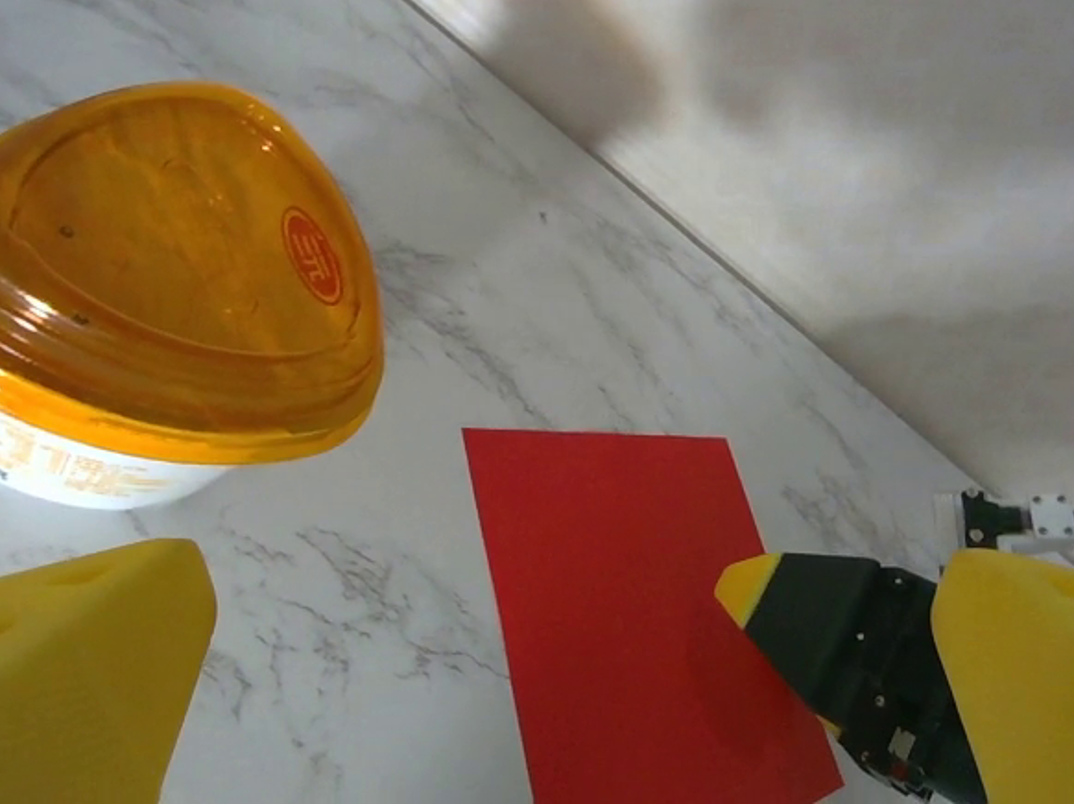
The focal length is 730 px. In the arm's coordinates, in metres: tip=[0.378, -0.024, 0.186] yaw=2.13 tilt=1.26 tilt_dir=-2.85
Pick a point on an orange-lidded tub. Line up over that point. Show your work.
Orange-lidded tub: at (163, 271)
Going straight down, the gripper lands at: (183, 743)
Offset right in the image ≈ -0.059 m
Offset up in the image ≈ 0.072 m
Image right, in the arm's axes = (cos(yaw), sin(yaw)) = (cos(2.13), sin(2.13)) = (-0.531, 0.848)
Image up, in the arm's axes = (-sin(yaw), cos(yaw)) = (-0.848, -0.531)
Move = offset right × image right + offset up × image up = -0.059 × (-0.531, 0.848) + 0.072 × (-0.848, -0.531) = (-0.030, -0.088) m
New position = tip + move = (0.378, -0.024) + (-0.030, -0.088) = (0.348, -0.112) m
Length of the move = √((-0.030)² + (-0.088)²) = 0.093 m
Already lined up (within 0.02 m)? 0.093 ≥ 0.02, so no
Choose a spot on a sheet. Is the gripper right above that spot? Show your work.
Sheet: at (615, 602)
Going straight down, the gripper lands at: (183, 743)
Offset right in the image ≈ 0.166 m
Offset up in the image ≈ 0.078 m
Image right, in the arm's axes = (cos(yaw), sin(yaw)) = (cos(2.13), sin(2.13)) = (-0.531, 0.848)
Image up, in the arm's axes = (-sin(yaw), cos(yaw)) = (-0.848, -0.531)
Move = offset right × image right + offset up × image up = 0.166 × (-0.531, 0.848) + 0.078 × (-0.848, -0.531) = (-0.154, 0.099) m
New position = tip + move = (0.378, -0.024) + (-0.154, 0.099) = (0.224, 0.075) m
Length of the move = √((-0.154)² + 0.099²) = 0.183 m
Lined up (within 0.02 m)? 0.183 ≥ 0.02, so no
